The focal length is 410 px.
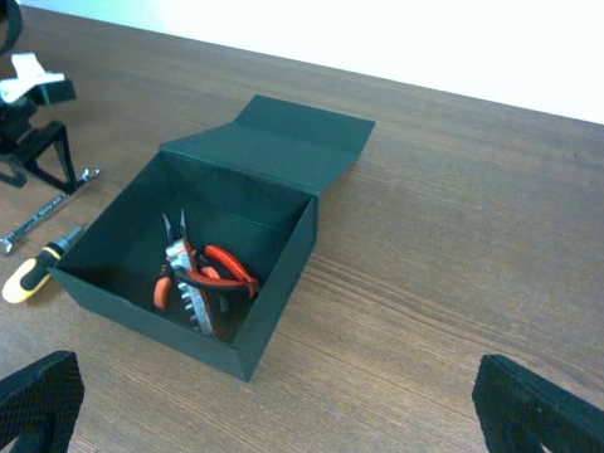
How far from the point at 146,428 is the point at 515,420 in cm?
35.7

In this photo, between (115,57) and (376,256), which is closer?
(376,256)

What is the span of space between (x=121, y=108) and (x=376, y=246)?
473 millimetres

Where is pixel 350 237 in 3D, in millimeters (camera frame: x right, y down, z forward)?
(57, 13, 490)

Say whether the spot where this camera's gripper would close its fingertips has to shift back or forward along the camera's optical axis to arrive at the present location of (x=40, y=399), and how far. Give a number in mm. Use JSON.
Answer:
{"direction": "back", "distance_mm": 18}

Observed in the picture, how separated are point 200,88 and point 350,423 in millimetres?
565

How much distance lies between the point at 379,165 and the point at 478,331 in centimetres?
25.1

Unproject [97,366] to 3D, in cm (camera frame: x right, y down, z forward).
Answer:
(-20.2, 13.9, 39.0)

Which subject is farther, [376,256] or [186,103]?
[186,103]

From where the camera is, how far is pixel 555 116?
634 mm

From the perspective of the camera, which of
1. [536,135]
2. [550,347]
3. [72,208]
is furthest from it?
[536,135]

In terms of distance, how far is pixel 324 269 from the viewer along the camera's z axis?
461 mm

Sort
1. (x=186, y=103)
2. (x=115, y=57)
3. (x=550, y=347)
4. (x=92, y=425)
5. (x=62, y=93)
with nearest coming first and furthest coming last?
(x=92, y=425)
(x=550, y=347)
(x=62, y=93)
(x=186, y=103)
(x=115, y=57)

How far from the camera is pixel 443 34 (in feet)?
2.024

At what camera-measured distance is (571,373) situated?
39.2 cm

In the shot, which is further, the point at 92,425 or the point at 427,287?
the point at 427,287

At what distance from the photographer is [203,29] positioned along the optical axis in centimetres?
77.4

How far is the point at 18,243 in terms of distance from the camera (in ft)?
1.584

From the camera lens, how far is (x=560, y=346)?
1.337 ft

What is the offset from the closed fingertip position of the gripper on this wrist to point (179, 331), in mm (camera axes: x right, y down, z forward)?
(-99, 56, 250)

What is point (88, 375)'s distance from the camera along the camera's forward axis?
384 millimetres

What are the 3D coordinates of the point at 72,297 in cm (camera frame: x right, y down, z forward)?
(-23.6, 7.3, 40.4)

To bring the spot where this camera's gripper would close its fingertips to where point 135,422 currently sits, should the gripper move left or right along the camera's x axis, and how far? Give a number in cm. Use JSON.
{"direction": "left", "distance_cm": 14.5}

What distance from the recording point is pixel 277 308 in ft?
1.337

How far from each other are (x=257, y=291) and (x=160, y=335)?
10.5cm

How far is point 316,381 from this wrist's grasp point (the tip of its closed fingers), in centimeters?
31.1

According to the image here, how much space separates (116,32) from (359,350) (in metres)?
0.802
